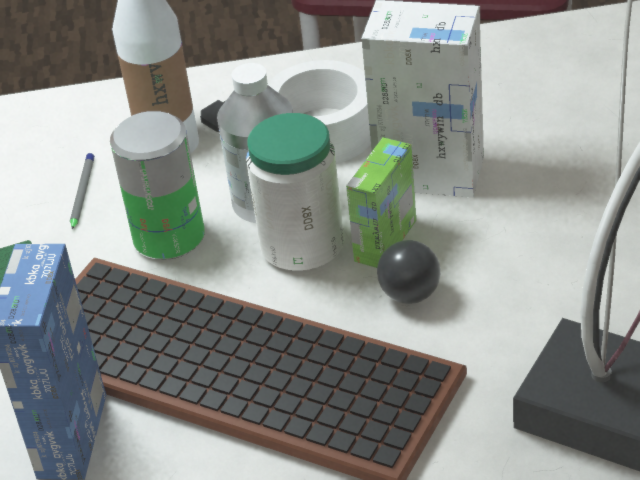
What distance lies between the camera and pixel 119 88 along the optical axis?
5.241 feet

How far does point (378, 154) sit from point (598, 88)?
0.299 metres

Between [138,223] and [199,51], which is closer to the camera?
[138,223]

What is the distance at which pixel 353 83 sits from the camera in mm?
1494

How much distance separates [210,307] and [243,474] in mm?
174

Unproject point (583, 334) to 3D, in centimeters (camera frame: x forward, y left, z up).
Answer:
(115.1, -19.4, -7.0)

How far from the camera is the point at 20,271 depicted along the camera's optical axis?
114.3 cm

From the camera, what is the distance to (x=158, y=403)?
1.245m

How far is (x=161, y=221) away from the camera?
1.357 meters

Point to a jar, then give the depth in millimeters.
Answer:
(295, 191), 1298 millimeters

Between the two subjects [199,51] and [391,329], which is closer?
[391,329]

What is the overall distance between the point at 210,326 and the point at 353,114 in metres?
0.269

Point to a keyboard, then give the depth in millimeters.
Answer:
(264, 373), 1253 millimeters

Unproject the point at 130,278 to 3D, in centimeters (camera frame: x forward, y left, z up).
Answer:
(135.3, 16.4, -3.3)

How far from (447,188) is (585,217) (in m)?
0.127

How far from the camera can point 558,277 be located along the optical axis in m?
1.329

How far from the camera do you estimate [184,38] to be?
10.624 ft

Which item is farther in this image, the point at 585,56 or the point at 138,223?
the point at 585,56

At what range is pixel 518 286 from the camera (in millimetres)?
1325
